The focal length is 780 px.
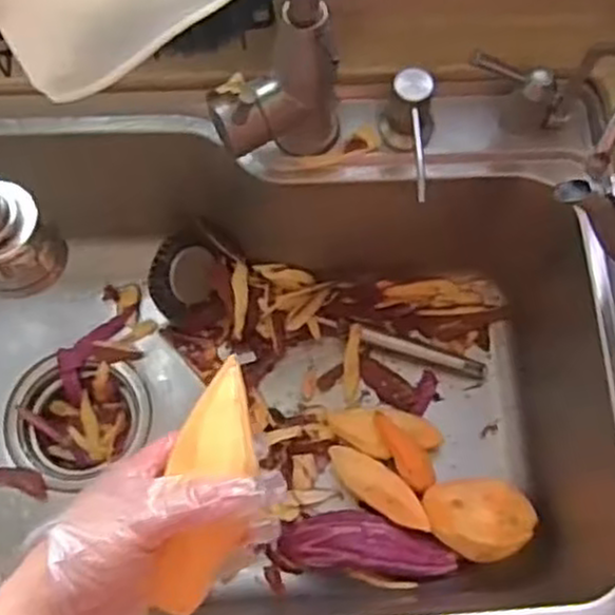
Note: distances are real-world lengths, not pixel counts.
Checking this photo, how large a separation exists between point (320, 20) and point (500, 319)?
0.38 m

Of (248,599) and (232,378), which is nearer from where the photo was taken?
(232,378)

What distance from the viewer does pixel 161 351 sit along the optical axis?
782 mm

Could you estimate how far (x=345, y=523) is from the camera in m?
0.68

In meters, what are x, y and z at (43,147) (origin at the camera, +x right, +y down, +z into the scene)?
(-0.264, -0.161, 0.785)

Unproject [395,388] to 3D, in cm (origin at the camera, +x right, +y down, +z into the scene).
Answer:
(8.6, 7.9, 75.9)

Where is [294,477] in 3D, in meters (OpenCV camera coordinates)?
(-0.012, 0.161, 0.736)

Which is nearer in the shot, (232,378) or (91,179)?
(232,378)

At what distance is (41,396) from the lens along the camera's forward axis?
2.548 feet

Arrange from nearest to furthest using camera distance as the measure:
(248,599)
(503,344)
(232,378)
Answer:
1. (232,378)
2. (248,599)
3. (503,344)

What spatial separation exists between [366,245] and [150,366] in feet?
0.81

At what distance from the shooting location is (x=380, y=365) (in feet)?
2.52

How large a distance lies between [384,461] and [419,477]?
3.4cm

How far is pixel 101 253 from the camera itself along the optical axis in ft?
2.75

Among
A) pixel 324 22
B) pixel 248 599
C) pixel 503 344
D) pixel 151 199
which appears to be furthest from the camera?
pixel 151 199

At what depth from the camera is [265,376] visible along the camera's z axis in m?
0.77

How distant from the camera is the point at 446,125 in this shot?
652 mm

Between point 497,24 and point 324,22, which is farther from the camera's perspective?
point 497,24

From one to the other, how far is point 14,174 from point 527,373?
0.54 meters

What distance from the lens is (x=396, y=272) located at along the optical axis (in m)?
0.79

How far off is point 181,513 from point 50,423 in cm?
45.1

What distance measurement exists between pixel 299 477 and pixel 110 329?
242mm

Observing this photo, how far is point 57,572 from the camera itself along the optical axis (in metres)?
0.35
